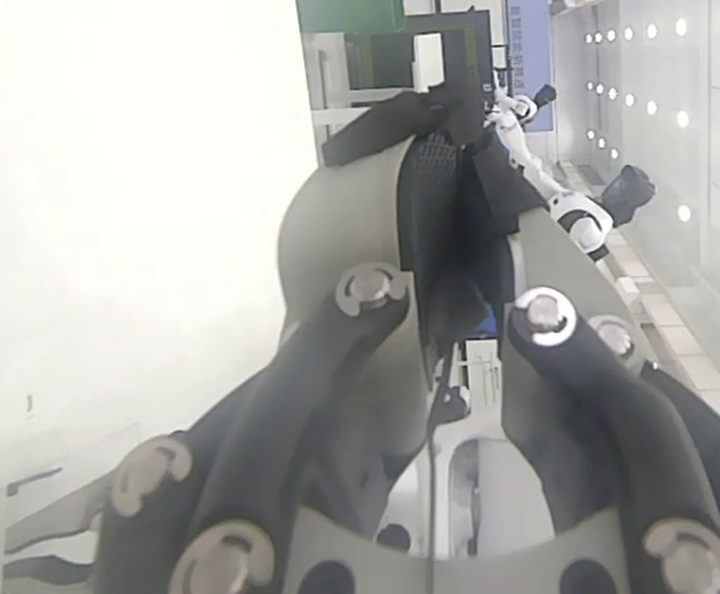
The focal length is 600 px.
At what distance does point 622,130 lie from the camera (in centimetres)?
594.8

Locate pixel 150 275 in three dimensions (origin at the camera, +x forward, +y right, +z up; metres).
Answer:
(0.457, -0.136, 0.025)

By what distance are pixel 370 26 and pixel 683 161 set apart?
16.233 feet

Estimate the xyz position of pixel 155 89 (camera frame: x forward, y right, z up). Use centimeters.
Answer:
(44.6, -14.2, 15.4)

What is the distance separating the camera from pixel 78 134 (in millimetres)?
378

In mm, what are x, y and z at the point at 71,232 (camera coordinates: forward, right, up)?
(379, -156, 44)

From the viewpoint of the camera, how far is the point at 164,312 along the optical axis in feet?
1.554

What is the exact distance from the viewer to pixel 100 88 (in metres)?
0.391

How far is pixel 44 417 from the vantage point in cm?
37.2

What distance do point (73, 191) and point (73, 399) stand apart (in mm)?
114

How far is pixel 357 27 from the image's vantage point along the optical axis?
7.669ft

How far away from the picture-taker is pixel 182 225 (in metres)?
0.492

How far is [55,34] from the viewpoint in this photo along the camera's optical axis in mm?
353

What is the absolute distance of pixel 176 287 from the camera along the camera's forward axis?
0.489m
